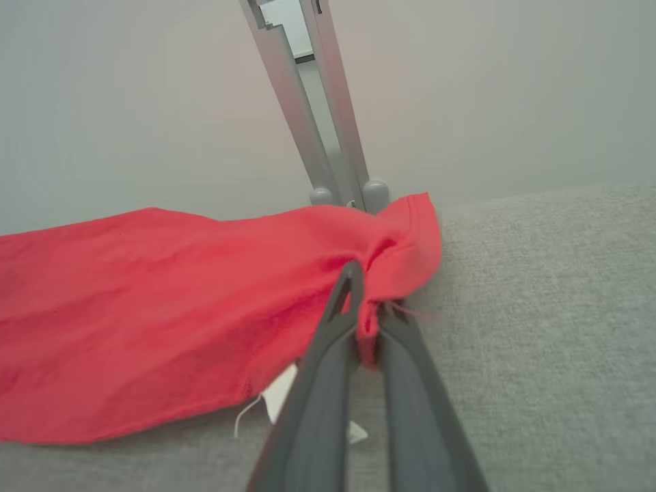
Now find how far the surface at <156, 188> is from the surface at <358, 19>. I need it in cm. 42.7 centimeters
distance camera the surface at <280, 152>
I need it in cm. 52.3 centimeters
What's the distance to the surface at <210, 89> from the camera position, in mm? 473 millimeters
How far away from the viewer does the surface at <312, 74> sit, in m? 0.442 meters
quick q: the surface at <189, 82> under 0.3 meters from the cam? no
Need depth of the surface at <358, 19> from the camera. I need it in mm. 387 millimeters
